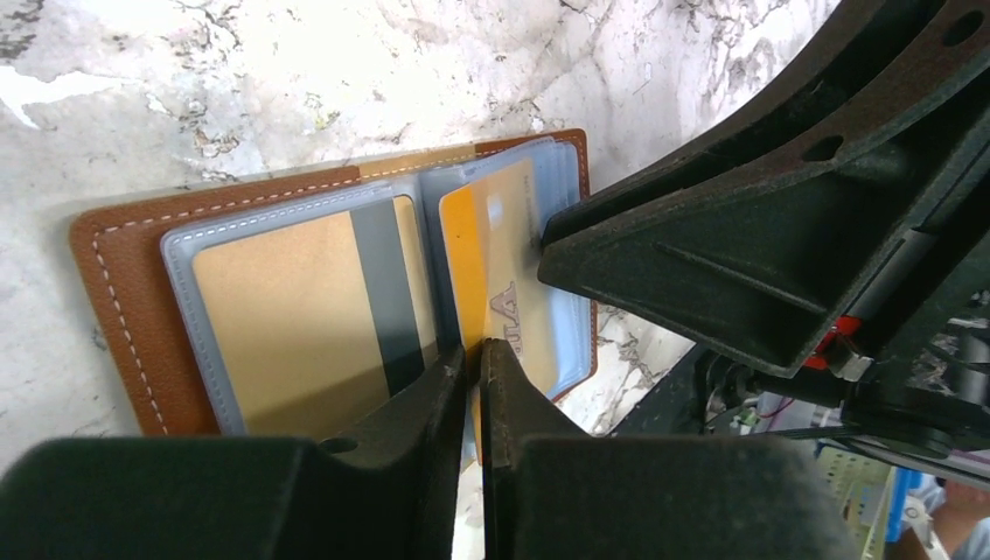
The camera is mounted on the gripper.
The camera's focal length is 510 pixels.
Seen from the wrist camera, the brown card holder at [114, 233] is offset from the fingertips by 62 mm to the left.
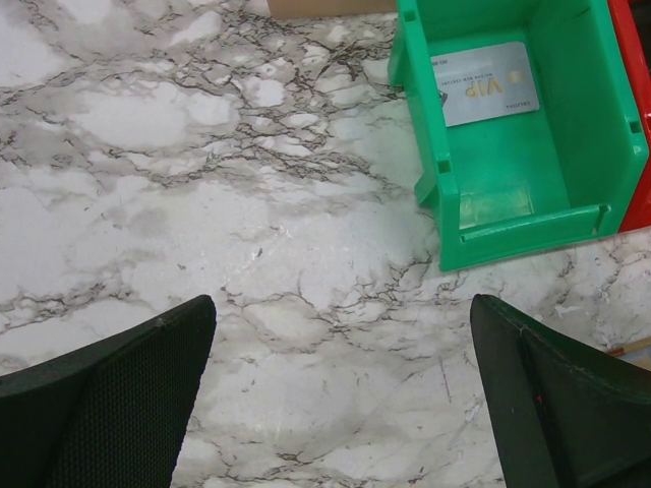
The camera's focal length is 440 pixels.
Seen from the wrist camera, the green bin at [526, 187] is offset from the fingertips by 125 mm to the right.
